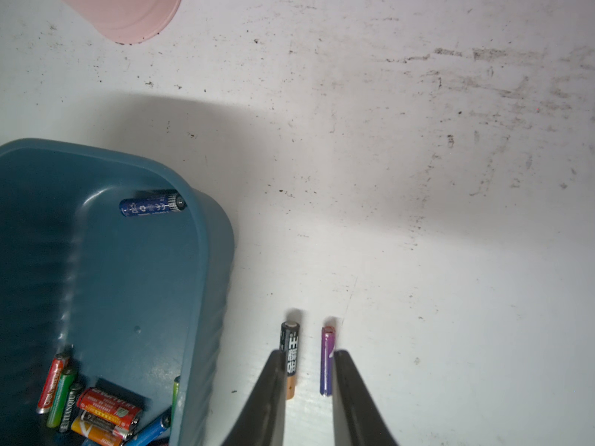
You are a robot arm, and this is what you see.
Between the teal storage box seen at <119, 278> and the point at <177, 213>, the distance is 72 millimeters.
The camera is separated from the teal storage box seen at <119, 278> by 210 millimeters.
The range from the camera to the point at <151, 355> is 205 millimeters.
The photo places the point at <31, 67> at a depth of 229 millimeters.
The range from the camera to the point at <284, 254> is 194 millimeters.
The point at <448, 83> has a depth from the camera of 180 millimeters.
A straight line from the point at <31, 67> to the point at <354, 268> would be 327 millimeters long.
Of the point at <199, 348> and the point at <354, 268>, nearest the camera position is the point at <199, 348>.
